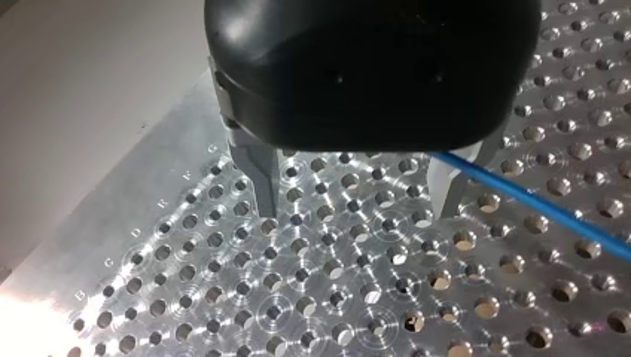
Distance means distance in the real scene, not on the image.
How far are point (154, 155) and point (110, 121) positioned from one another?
4.143ft

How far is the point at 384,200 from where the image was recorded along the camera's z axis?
0.685ft

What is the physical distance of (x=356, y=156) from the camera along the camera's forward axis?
0.737 feet

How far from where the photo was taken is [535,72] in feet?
0.73

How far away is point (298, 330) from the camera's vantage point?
189 mm

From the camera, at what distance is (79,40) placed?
65.41 inches

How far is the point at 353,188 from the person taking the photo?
0.710 feet

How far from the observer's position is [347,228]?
0.21 metres

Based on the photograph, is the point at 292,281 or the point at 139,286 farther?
the point at 139,286

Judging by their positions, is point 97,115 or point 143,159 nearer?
point 143,159

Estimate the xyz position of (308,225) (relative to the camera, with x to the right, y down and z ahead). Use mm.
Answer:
(-6, 15, 213)

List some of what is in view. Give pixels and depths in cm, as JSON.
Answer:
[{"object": "perforated table", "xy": [335, 296], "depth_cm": 19.2}]

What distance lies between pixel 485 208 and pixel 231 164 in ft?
0.43

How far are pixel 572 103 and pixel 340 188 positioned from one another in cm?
11.3

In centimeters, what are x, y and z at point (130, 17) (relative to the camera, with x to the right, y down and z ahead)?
(-69.0, -63.7, 164.6)

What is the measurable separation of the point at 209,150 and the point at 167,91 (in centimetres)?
122.1

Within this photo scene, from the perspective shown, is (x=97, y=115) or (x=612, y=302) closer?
(x=612, y=302)

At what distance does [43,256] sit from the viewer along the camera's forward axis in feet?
0.81
